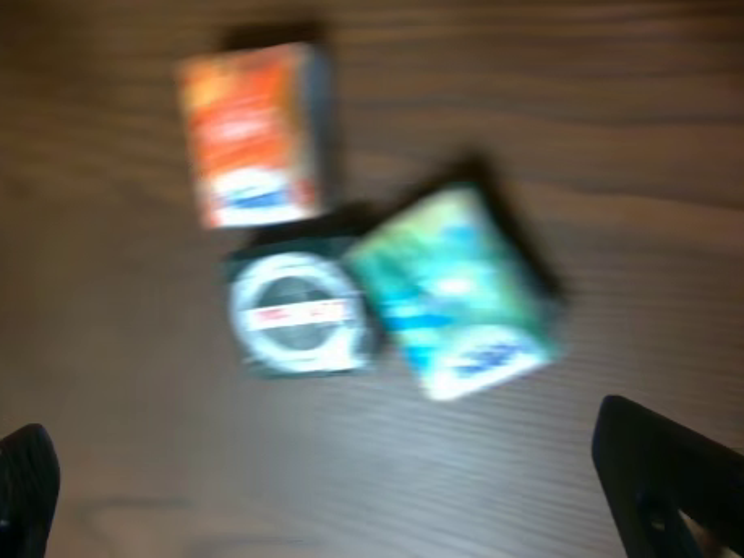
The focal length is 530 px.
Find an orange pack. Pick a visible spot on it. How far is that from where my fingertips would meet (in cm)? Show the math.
Where the fingertips would meet: pixel (308, 457), depth ≈ 9.5 cm
Orange pack: pixel (247, 88), depth ≈ 21.2 cm
Ahead = object depth - fingertip depth = 21.2 - 9.5 = 11.7 cm
Right of the fingertips ≈ -2.5 cm
Down from the fingertips ≈ -10.6 cm
Straight-line distance = sqrt(ahead^2 + right^2 + down^2) = sqrt(11.7^2 + (-2.5)^2 + (-10.6)^2) = 16.0 cm
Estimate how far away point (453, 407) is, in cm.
24.3
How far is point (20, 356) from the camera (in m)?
0.345
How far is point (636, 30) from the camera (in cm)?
18.6
